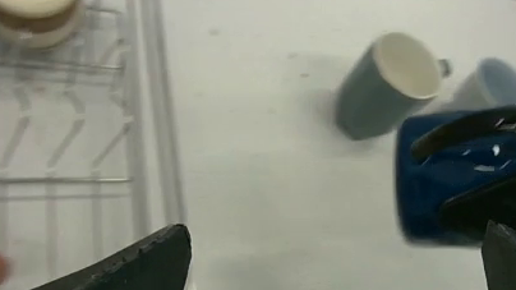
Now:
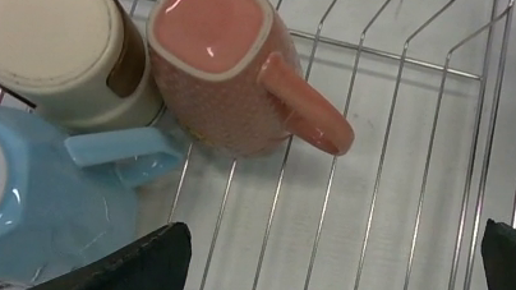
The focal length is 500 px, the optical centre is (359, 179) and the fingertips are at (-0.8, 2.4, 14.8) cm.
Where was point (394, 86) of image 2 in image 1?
[49, 205]
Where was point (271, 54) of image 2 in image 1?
out of view
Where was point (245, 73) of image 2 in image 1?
out of view
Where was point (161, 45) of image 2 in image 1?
out of view
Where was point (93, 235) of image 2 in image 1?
out of view
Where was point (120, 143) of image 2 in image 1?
out of view
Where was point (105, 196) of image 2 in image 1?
out of view
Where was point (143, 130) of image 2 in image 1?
out of view
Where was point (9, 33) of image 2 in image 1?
out of view
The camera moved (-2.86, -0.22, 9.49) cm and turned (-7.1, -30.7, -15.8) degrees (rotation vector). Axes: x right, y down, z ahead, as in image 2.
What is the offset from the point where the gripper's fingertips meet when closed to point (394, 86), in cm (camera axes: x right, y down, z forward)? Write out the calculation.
Match in image 1: (49, 205)
Lens distortion: small, but the parallax is too slight for a reliable depth
Depth ≈ 35.7 cm
Right of the camera = (x - centre x) × depth / focal length = (394 - 359) × 35.7 / 500 = 2.5 cm
Down from the camera = (y - centre y) × depth / focal length = (86 - 179) × 35.7 / 500 = -6.6 cm
From the fingertips = (right, down, depth) - fingertips = (2.5, -6.6, 35.7) - (-0.8, 2.4, 14.8) = (3.3, -9.0, 20.9) cm
Between the fingers? no
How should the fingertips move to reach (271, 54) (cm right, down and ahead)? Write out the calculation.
Match in image 1: out of view, so can't triangulate
Depth ≈ 22.2 cm
Right of the camera = (x - centre x) × depth / focal length = (271 - 359) × 22.2 / 500 = -3.9 cm
Down from the camera = (y - centre y) × depth / focal length = (54 - 179) × 22.2 / 500 = -5.5 cm
From the fingertips = (right, down, depth) - fingertips = (-3.9, -5.5, 22.2) - (-0.8, 2.4, 14.8) = (-3.1, -7.9, 7.4) cm
Between the fingers? no
